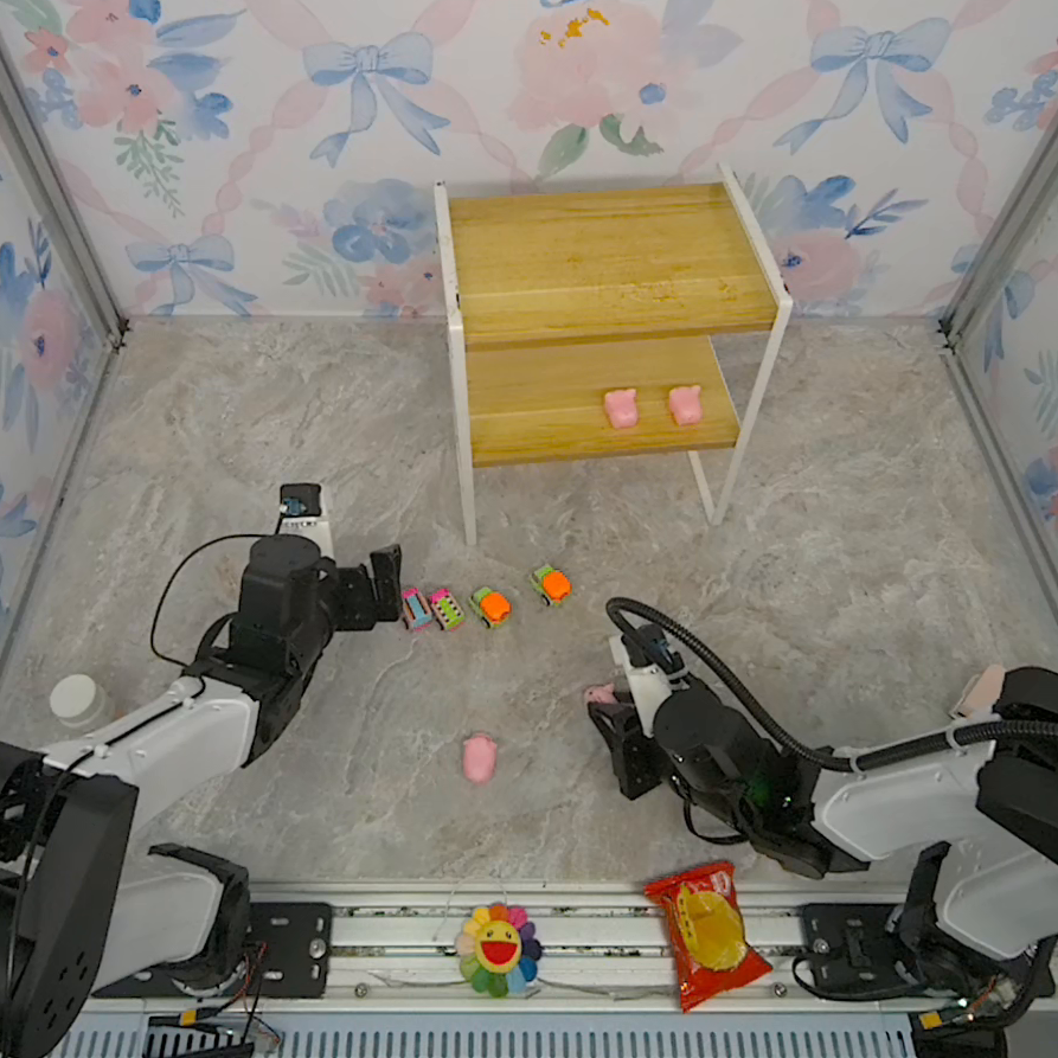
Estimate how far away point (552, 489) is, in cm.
106.0
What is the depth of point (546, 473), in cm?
107.4
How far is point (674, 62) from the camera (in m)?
0.975
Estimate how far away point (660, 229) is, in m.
0.844
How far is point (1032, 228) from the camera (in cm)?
108.9
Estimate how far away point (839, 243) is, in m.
1.160
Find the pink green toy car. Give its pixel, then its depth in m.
(449, 614), 0.924 m
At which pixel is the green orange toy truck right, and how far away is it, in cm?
(553, 585), 94.6 cm
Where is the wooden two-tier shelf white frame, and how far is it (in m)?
(584, 318), 0.773 m
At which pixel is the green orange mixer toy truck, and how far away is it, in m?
(489, 604), 0.931 m
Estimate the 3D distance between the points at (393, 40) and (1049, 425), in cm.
89.5
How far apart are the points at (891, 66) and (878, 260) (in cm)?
28.5
